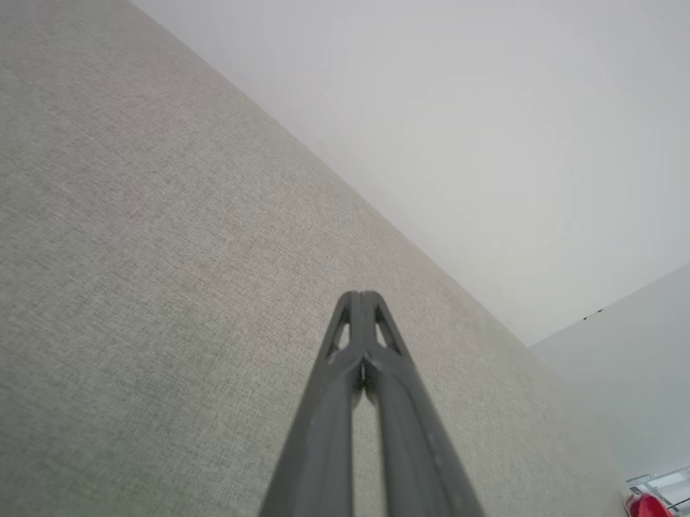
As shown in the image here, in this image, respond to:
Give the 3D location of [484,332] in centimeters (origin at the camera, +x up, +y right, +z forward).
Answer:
(-9.4, 17.6, 44.6)

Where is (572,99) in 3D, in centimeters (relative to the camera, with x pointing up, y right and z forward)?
(24.4, 34.7, 51.3)

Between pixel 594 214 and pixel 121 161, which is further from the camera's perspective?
pixel 594 214

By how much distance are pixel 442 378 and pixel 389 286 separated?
0.10 meters

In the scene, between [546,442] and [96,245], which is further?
[546,442]

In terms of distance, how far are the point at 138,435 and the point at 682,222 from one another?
880 mm

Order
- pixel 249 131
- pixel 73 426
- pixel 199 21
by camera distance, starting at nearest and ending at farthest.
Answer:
pixel 73 426 < pixel 249 131 < pixel 199 21

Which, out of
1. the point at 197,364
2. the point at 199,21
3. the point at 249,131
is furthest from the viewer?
the point at 199,21

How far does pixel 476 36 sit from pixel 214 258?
1.574 ft

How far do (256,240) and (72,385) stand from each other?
0.14 m

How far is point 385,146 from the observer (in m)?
0.60

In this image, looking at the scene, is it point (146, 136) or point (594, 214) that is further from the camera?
point (594, 214)

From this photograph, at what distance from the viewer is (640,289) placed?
2.490 feet

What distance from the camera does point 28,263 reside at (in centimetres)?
16.4

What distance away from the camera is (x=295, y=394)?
21.1cm

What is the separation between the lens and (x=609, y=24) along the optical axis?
436 millimetres

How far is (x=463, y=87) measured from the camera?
528 mm

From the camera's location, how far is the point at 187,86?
341mm

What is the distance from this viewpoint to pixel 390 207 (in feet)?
2.18

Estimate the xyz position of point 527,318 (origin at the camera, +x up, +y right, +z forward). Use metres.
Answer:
(-0.137, 0.419, 0.800)

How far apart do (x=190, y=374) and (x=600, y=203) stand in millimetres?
713

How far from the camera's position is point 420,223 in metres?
0.68

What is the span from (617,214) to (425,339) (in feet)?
1.79
